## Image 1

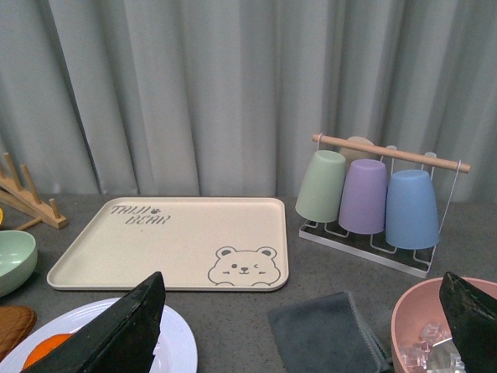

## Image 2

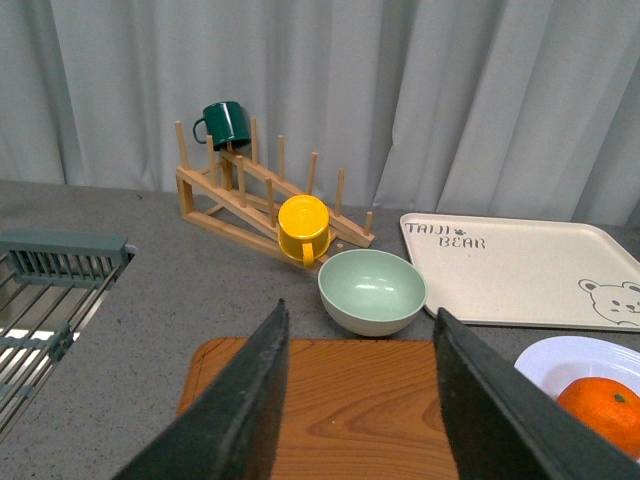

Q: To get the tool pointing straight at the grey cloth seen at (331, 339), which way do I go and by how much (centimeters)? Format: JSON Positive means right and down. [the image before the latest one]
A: {"right_cm": 7.1, "down_cm": 29.1}
